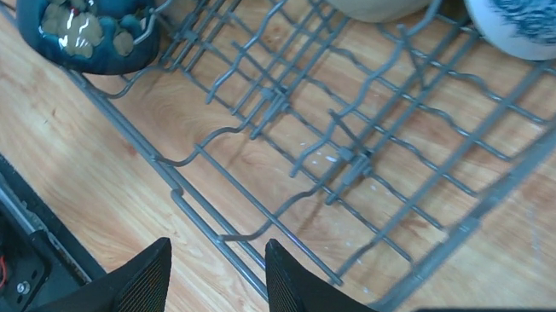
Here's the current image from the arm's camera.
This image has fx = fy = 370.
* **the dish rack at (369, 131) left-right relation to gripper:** right
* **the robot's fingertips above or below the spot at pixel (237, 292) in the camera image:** above
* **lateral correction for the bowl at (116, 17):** left
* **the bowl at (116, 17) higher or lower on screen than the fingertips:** higher
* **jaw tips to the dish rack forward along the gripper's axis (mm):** 132
